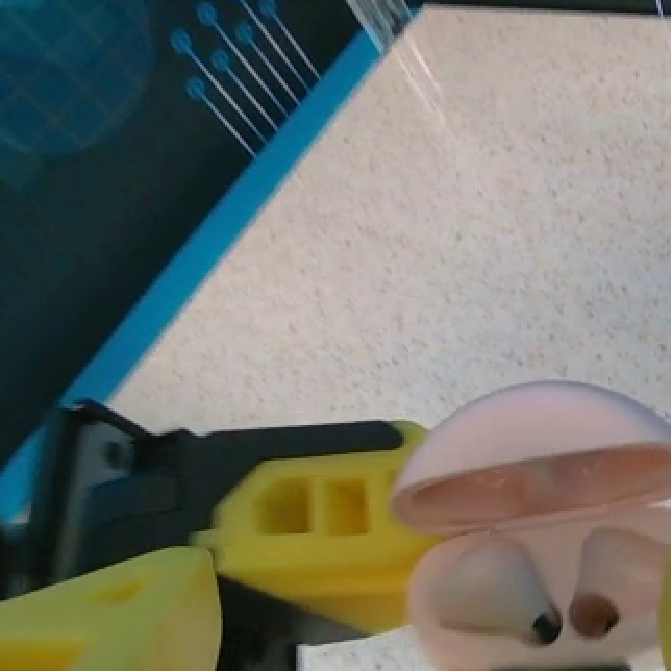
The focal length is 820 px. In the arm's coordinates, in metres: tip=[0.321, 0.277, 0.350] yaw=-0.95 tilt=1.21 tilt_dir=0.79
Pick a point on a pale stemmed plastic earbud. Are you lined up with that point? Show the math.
Pale stemmed plastic earbud: pixel (490, 594)
Going straight down, the gripper lands at: (537, 668)
Offset right in the image ~ -0.005 m
Offset up in the image ~ 0.010 m
Image right, in the arm's axes = (cos(yaw), sin(yaw)) = (cos(-0.95), sin(-0.95)) = (0.582, -0.813)
Image up, in the arm's axes = (-sin(yaw), cos(yaw)) = (0.813, 0.582)
Move = offset right * image right + offset up * image up = -0.005 * (0.582, -0.813) + 0.010 * (0.813, 0.582) = (0.005, 0.010) m
Target = tip + move = (0.321, 0.277) + (0.005, 0.010) = (0.326, 0.287) m
Distance to move = sqrt(0.005**2 + 0.010**2) = 0.011 m
Lined up (within 0.02 m)? 0.011 < 0.02, so yes
